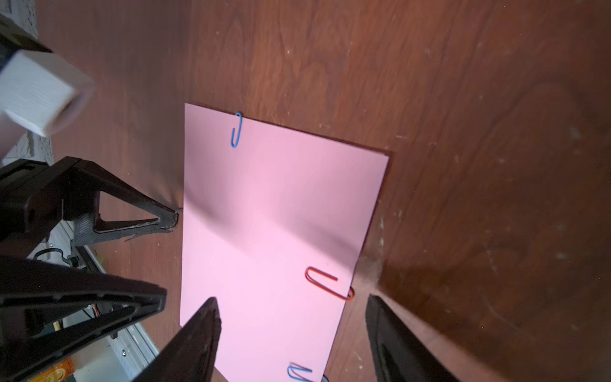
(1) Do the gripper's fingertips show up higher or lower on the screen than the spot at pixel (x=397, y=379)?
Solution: Higher
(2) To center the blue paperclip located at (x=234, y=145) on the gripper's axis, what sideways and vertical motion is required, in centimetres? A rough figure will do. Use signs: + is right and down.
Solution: (-4, -5)
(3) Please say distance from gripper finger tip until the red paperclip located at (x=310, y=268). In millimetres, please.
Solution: 29
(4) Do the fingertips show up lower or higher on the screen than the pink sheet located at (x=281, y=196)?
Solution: Lower
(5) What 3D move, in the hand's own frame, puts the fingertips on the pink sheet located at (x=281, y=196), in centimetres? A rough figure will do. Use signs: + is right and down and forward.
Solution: (-1, -3, 5)
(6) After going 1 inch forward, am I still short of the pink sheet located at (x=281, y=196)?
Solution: Yes
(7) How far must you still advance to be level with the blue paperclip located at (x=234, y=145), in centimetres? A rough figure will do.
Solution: 7
